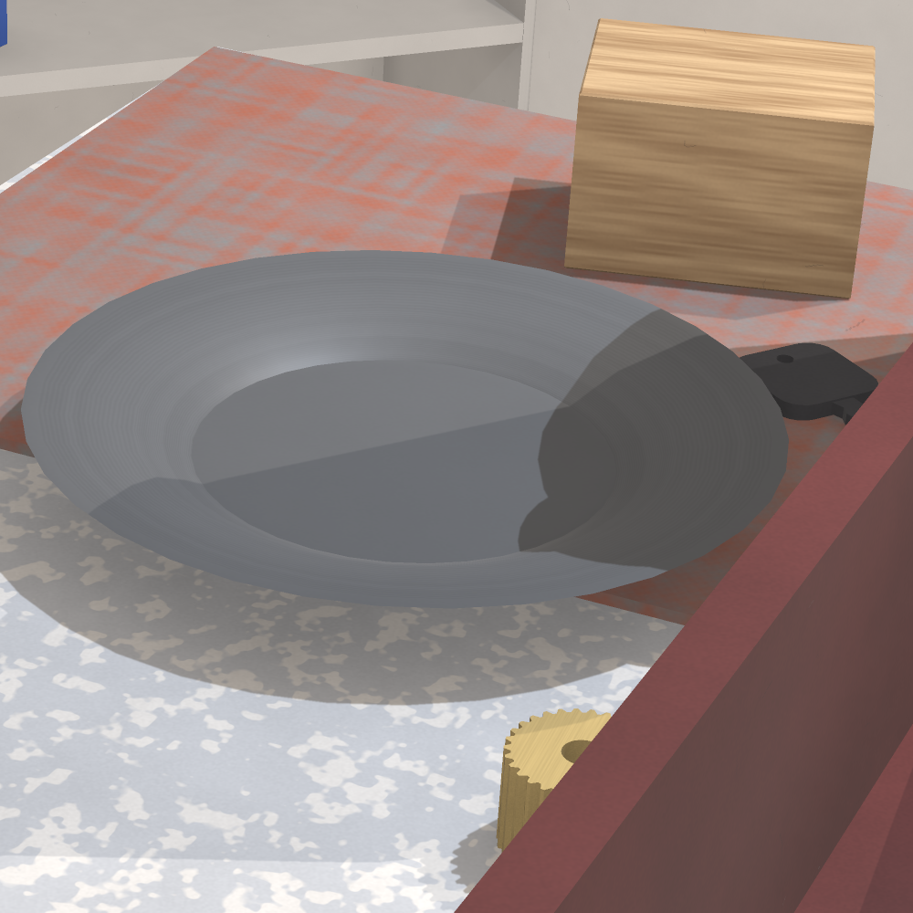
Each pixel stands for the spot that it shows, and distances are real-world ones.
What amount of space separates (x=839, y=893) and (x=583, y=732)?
0.162ft

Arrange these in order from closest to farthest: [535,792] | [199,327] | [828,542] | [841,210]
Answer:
[828,542], [535,792], [199,327], [841,210]

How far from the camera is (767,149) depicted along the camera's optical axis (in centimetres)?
66.9

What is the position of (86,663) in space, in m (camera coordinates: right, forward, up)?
(-0.067, 0.533, -0.037)

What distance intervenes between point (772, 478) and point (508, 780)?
11.7 centimetres

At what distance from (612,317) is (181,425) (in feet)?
0.330

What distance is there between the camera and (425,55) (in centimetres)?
202.3

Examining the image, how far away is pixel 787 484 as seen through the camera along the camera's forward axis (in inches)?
23.74

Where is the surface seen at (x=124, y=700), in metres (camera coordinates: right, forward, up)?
(-0.059, 0.523, -0.043)

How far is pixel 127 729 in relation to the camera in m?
0.515

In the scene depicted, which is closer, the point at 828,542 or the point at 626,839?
the point at 626,839

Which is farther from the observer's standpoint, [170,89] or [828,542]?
[170,89]

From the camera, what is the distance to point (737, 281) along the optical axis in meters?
0.685

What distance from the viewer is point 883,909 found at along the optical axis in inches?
18.61

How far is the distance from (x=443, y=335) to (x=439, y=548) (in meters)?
0.086

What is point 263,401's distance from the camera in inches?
24.12

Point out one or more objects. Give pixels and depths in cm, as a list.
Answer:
- block (721, 158): 67.2 cm

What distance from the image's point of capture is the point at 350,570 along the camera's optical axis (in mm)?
540
